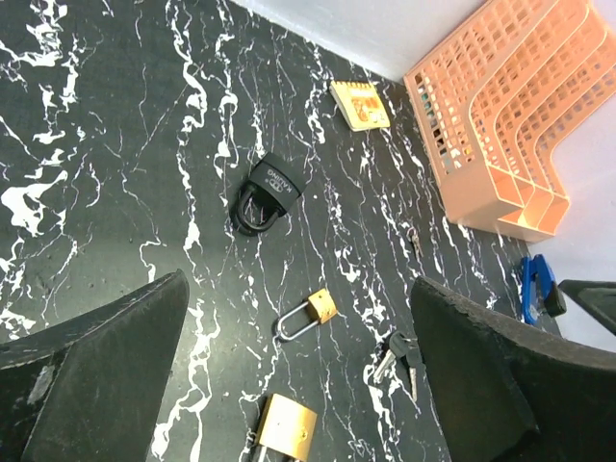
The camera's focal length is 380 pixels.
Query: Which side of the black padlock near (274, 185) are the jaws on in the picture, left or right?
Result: Right
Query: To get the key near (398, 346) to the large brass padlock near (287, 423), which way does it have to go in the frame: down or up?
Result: Down
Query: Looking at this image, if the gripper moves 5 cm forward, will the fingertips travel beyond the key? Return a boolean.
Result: False
